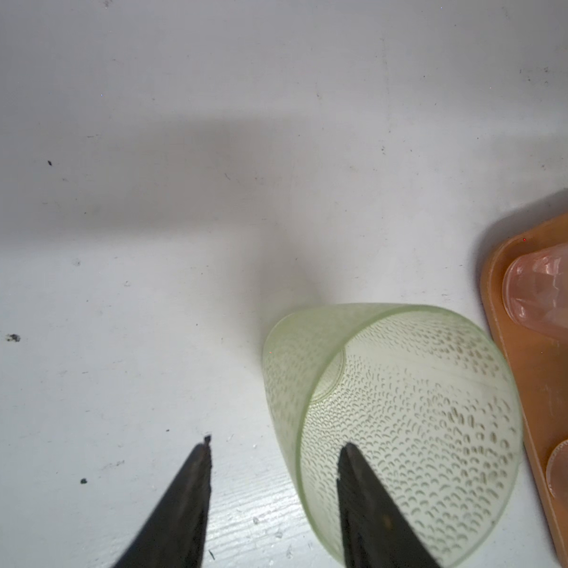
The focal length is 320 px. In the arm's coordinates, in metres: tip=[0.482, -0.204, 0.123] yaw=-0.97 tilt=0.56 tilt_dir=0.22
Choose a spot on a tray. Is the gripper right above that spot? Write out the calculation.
Tray: pixel (558, 374)
Spot straight below the gripper: (231, 374)
Gap right in the image ≈ 0.253 m
Gap up in the image ≈ -0.015 m
Image right, in the arm's axes = (cos(yaw), sin(yaw)) = (cos(-0.97), sin(-0.97)) = (0.565, -0.825)
Image up, in the arm's axes = (-sin(yaw), cos(yaw)) = (0.825, 0.565)
Move = gap right * image right + gap up * image up = 0.253 * (0.565, -0.825) + (-0.015) * (0.825, 0.565) = (0.131, -0.217) m
Target = tip + move = (0.482, -0.204) + (0.131, -0.217) = (0.613, -0.421) m
Length of the move = sqrt(0.131^2 + (-0.217)^2) = 0.253 m
Lined up (within 0.02 m)? 0.253 >= 0.02, so no
